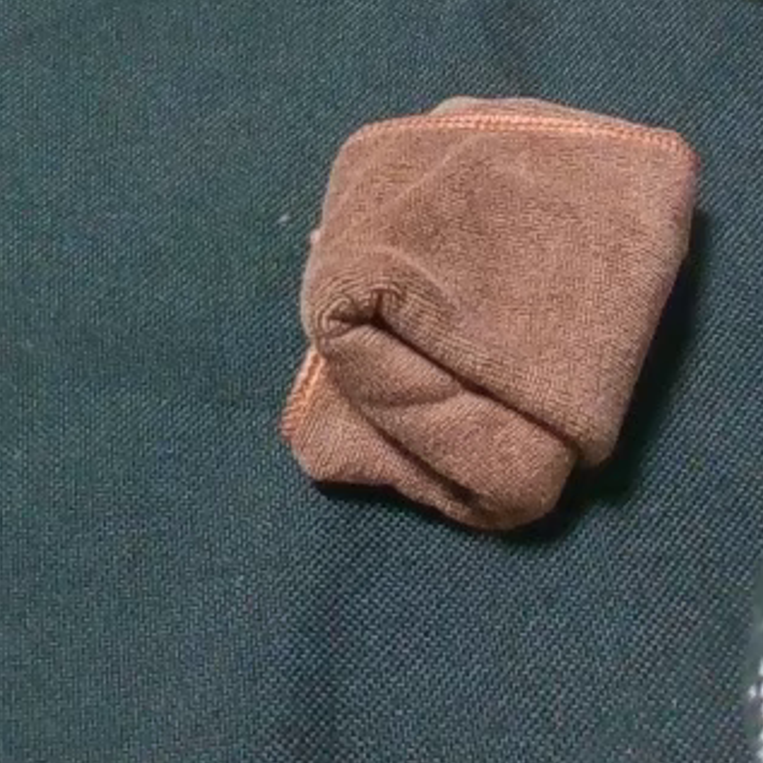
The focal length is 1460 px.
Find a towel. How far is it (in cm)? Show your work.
Location: (497, 258)
Edge pixels: (433, 508), (534, 102)
Size in pixels = √((534 − 433)² + (508 − 102)²) = 418 px
Physical size ≈ 11.3 cm
Distance from the camera = focal length × physical size ÷ size in pixels = 1460 × 11.3 ÷ 418 = 39.5 cm
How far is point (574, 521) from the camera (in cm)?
37.4
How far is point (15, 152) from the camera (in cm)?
44.3
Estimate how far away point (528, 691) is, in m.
0.353
